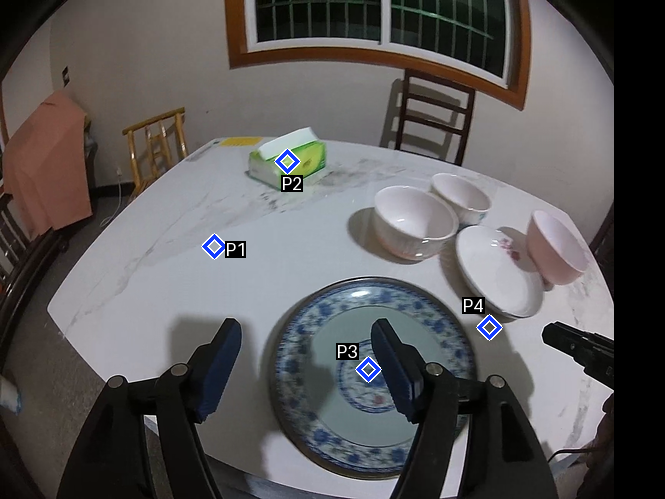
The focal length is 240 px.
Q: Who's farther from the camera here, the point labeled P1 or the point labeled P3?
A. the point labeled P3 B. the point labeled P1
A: B.
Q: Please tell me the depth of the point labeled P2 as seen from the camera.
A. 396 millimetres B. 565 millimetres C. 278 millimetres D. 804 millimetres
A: A.
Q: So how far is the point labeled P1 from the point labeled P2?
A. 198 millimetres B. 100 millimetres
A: A.
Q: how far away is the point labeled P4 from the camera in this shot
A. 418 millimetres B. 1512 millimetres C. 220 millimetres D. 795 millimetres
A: C.
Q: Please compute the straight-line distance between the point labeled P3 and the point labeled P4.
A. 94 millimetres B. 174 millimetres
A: B.
